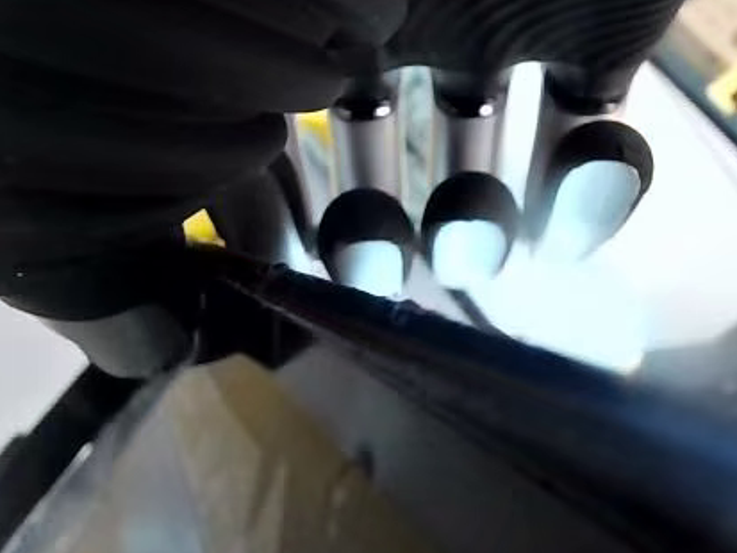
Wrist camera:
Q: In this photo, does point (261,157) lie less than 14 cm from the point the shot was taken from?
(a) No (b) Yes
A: (b) Yes
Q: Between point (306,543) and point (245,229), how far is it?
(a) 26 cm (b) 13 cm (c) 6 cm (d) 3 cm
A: (c) 6 cm
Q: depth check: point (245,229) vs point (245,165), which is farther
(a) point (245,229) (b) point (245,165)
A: (a) point (245,229)
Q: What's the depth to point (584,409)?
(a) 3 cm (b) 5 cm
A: (b) 5 cm
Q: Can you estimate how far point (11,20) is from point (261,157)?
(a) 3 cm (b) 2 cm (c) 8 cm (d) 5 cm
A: (a) 3 cm
